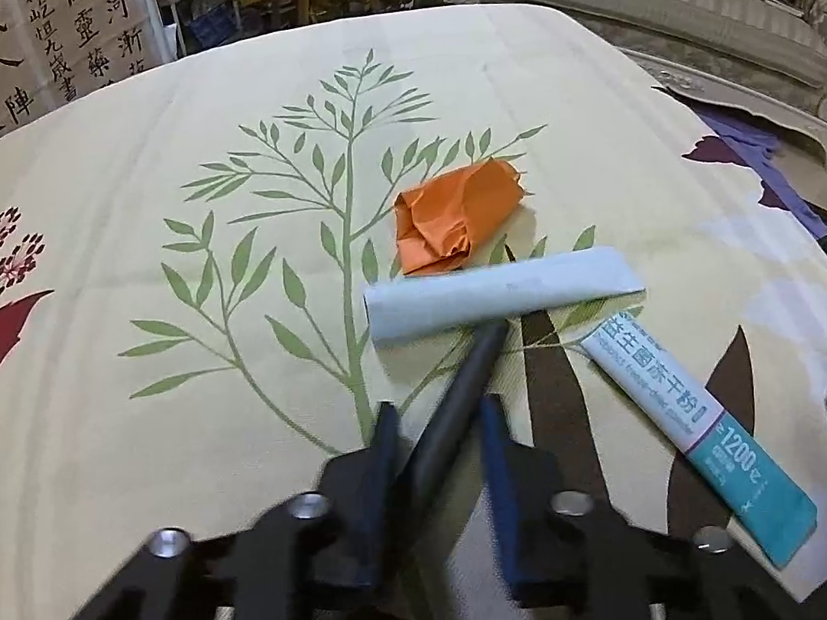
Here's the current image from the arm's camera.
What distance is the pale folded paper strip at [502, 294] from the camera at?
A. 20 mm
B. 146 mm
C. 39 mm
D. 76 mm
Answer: B. 146 mm
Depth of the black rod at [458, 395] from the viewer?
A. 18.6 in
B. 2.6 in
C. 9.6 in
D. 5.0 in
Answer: D. 5.0 in
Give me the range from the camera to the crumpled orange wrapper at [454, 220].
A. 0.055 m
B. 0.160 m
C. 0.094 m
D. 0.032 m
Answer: B. 0.160 m
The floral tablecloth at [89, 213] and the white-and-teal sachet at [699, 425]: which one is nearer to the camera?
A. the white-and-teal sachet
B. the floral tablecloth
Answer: A. the white-and-teal sachet
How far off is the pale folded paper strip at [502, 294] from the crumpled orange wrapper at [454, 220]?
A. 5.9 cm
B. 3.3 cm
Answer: B. 3.3 cm
